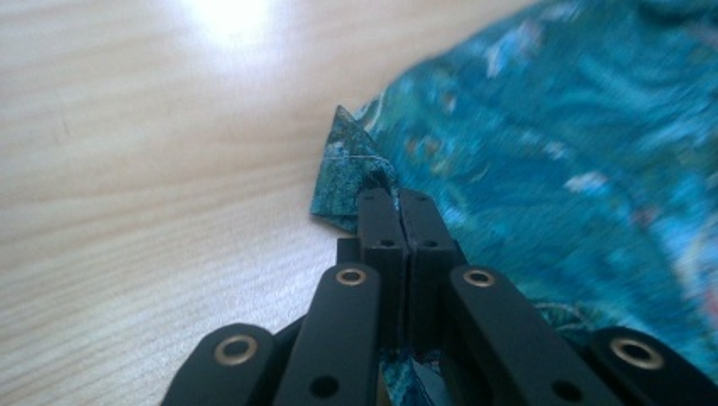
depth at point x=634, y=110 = 15.5 centimeters
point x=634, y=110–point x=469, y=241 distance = 11.3 centimeters
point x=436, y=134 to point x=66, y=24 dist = 16.5 centimeters
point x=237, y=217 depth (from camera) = 12.2 centimeters
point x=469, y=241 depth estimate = 10.3 centimeters
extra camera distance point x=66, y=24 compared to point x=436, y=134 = 2.6 centimeters
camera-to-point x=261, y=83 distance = 15.2 centimeters
